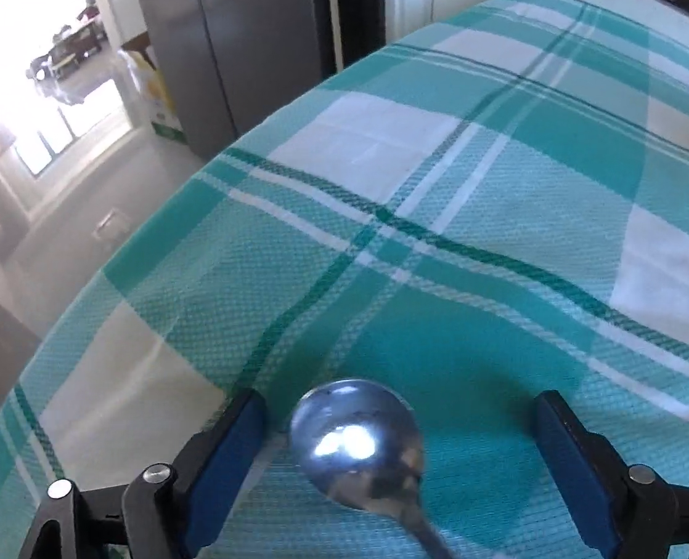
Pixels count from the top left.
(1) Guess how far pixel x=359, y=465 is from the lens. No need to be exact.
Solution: It's roughly 88 mm from the lens.
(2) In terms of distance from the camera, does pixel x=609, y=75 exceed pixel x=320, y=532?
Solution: yes
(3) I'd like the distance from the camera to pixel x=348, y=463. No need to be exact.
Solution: It's about 88 mm away.
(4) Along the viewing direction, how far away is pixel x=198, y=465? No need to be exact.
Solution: 75 mm.
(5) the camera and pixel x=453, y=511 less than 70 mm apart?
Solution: no
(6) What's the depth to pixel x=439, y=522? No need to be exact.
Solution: 90 mm, roughly.
